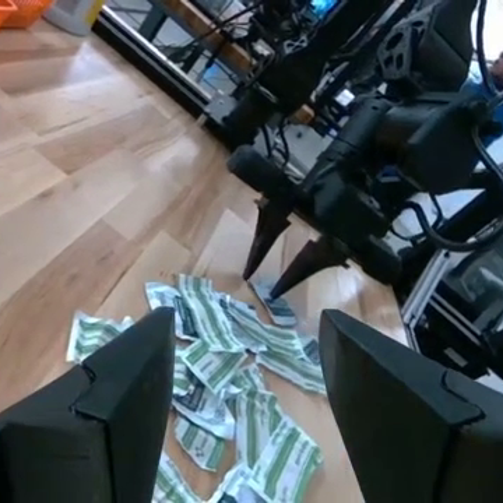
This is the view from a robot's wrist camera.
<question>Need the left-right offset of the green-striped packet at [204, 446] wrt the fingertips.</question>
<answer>1.1 centimetres to the left</answer>
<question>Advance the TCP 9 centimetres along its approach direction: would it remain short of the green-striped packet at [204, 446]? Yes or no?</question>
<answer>yes</answer>
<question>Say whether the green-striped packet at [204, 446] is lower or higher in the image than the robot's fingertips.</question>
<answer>lower</answer>
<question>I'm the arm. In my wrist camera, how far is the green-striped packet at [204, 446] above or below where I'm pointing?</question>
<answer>14.3 centimetres down</answer>
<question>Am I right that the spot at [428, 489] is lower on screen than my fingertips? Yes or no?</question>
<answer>yes</answer>
